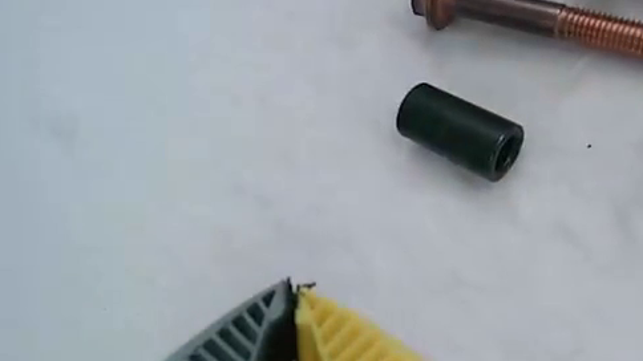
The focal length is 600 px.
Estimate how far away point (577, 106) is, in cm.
17.5
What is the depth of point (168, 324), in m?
0.265
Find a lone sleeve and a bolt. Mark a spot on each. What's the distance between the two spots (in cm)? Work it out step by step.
Lone sleeve: pixel (460, 132), depth ~ 17.7 cm
Bolt: pixel (538, 12), depth ~ 17.8 cm
Gap across the image ~ 4.2 cm
Depth gap = 17.8 - 17.7 = 0.1 cm
Distance = sqrt(gap across the image**2 + depth gap**2) = sqrt(4.2**2 + 0.1**2) = 4.2 cm
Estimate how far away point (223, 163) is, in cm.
25.9
